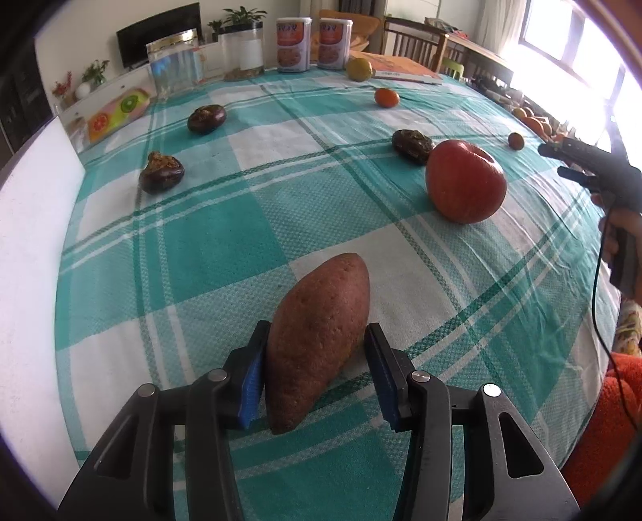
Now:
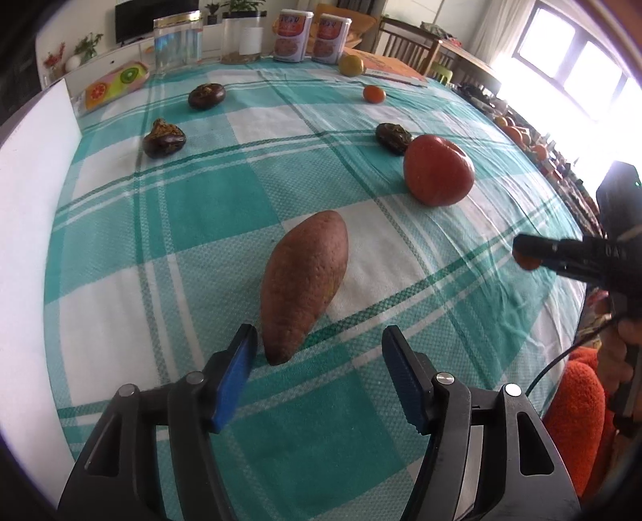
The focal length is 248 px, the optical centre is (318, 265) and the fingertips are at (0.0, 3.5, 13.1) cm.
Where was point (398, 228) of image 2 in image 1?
[424, 257]
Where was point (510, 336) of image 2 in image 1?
[549, 366]
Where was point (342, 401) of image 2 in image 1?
[358, 462]
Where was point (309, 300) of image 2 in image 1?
[322, 368]
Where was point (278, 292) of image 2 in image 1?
[287, 356]
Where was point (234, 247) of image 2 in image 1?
[237, 295]
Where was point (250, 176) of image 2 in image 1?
[253, 209]
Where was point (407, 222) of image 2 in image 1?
[435, 248]
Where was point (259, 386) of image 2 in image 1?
[267, 448]
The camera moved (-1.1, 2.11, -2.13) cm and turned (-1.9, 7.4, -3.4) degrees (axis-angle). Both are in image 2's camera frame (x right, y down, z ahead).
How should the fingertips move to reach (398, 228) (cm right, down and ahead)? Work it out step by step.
Match in image 1: (424, 257)
Lens distortion: too large to triangulate
Depth by eye: about 18.3 cm
Right of the camera: about 6.2 cm
Down from the camera: about -2.9 cm
Offset = (right, down, depth) - fingertips = (6.2, -2.9, 18.3) - (0.0, 3.5, 13.1) = (6.2, -6.4, 5.2) cm
Between the fingers? no
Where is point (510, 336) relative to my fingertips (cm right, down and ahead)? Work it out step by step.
Match in image 1: (549, 366)
Lens distortion: too large to triangulate
Depth by eye: about 15.6 cm
Right of the camera: about 16.2 cm
Down from the camera: about 5.9 cm
Offset = (right, down, depth) - fingertips = (16.2, 5.9, 15.6) - (0.0, 3.5, 13.1) = (16.2, 2.4, 2.5) cm
Between the fingers? no
